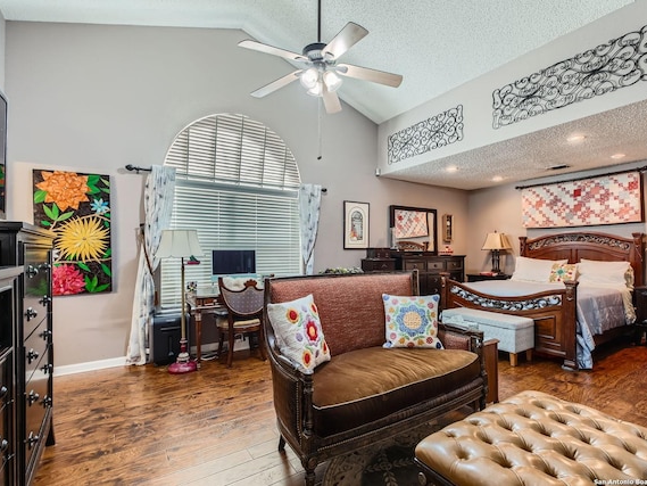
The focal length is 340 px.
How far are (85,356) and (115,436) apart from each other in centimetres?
168

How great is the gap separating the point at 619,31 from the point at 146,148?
15.2 feet

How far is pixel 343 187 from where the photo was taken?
518cm

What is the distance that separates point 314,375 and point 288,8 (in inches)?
152

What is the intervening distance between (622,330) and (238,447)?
4624 millimetres

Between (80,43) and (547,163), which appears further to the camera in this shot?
(547,163)

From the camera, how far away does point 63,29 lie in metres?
3.51

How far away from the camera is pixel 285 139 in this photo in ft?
15.5

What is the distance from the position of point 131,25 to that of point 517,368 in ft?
17.9

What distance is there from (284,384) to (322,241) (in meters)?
3.31

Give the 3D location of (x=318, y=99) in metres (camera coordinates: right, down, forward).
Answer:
(-0.06, -2.06, 4.89)

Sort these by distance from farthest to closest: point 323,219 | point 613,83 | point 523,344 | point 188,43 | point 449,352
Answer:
point 323,219, point 188,43, point 523,344, point 613,83, point 449,352

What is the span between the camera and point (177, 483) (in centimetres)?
180

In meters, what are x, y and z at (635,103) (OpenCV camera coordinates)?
(2.57, -1.15, 2.71)

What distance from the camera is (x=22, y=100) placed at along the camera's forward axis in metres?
3.35

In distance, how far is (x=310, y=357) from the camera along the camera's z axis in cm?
196

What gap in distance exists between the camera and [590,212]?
492cm

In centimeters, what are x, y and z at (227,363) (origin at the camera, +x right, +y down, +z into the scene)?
(-99, 126, 360)

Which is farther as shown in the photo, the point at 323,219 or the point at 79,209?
the point at 323,219

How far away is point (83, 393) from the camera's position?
2.97 m

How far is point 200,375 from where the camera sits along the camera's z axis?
11.1 feet

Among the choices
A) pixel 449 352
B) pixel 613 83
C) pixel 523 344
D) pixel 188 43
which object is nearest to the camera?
pixel 449 352

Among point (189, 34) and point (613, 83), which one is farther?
point (189, 34)
